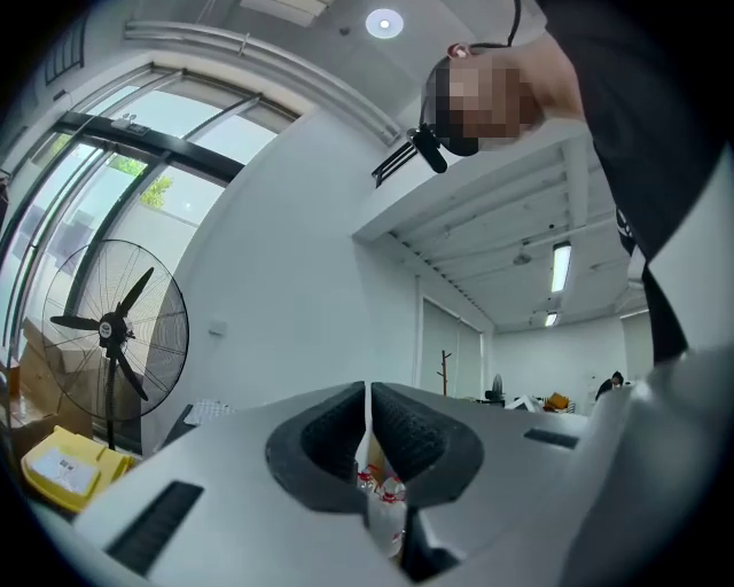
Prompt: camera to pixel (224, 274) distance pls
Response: 0.997 m

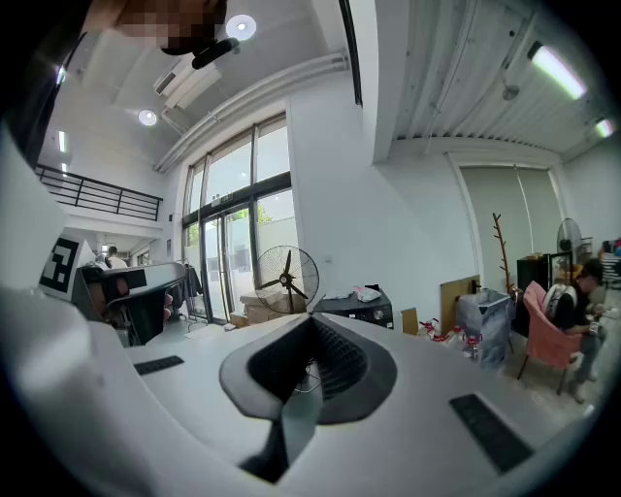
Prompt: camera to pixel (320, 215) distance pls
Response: 2.075 m

